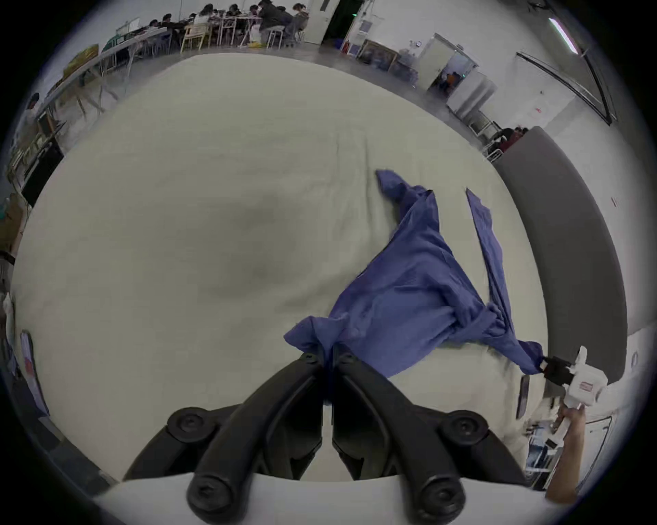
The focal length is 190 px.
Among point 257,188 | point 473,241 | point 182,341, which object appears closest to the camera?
point 182,341

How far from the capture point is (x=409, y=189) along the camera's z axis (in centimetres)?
33.1

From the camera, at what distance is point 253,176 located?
0.863ft

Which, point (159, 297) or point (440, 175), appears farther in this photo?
point (440, 175)

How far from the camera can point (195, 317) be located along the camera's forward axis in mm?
179

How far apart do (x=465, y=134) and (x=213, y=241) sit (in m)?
5.471

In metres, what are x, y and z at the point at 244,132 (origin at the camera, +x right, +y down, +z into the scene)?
(-0.159, -0.249, 0.292)

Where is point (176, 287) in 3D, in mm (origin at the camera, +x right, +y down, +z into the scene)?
(-177, 29, 181)

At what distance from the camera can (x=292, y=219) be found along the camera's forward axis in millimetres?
258

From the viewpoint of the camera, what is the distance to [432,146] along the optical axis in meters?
0.528

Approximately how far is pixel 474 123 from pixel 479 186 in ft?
23.287

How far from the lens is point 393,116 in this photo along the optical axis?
0.524 m

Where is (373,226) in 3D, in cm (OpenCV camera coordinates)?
(7.2, -5.8, 29.9)

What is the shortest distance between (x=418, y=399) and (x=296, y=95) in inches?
29.13

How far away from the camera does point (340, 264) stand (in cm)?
25.7

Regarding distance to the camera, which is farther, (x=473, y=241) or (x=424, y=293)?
(x=473, y=241)

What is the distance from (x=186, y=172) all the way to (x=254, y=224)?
0.513ft

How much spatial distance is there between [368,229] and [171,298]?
0.285 metres

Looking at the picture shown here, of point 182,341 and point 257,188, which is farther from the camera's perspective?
point 257,188

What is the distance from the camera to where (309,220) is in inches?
10.44

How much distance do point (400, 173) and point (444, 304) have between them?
0.941 ft

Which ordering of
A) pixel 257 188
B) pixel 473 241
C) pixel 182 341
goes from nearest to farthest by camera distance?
pixel 182 341, pixel 257 188, pixel 473 241

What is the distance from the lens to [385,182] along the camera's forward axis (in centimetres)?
33.5
